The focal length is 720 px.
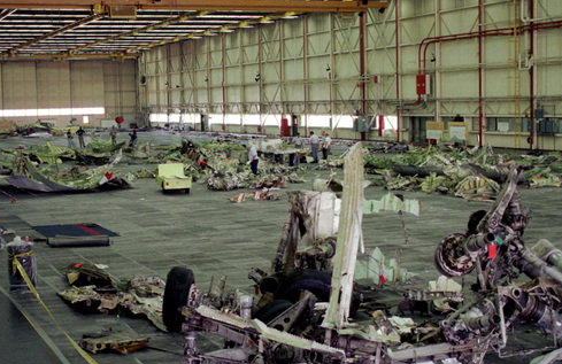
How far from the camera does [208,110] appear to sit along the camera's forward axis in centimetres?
6564

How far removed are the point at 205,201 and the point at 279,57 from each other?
32.7 meters

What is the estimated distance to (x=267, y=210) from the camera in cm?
2000

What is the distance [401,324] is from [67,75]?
248ft

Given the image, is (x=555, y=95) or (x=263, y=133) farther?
(x=263, y=133)

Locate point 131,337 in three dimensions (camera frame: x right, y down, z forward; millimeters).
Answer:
(-1816, 1886, 8678)

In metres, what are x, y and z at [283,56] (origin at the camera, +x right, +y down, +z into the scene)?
(0.16, -9.25, 53.18)

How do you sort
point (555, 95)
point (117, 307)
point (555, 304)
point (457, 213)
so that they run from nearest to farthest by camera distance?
1. point (555, 304)
2. point (117, 307)
3. point (457, 213)
4. point (555, 95)

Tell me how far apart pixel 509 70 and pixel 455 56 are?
402 centimetres

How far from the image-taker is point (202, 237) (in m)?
16.0

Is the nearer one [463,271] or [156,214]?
[463,271]

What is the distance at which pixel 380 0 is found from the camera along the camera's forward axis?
4328cm

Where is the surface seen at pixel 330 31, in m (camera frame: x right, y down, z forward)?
(3.26, -9.98, 47.88)

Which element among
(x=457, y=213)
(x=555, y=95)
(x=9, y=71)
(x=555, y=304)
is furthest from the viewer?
(x=9, y=71)

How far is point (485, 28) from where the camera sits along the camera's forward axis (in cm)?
3621

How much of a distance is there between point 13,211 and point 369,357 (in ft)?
54.0

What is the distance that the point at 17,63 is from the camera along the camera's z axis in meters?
76.2

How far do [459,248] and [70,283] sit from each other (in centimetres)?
622

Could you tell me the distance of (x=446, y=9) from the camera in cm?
3872

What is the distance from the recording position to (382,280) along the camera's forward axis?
11075mm

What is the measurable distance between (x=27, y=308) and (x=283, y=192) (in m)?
14.0

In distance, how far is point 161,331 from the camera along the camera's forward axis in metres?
9.22

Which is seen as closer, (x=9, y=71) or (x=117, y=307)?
(x=117, y=307)
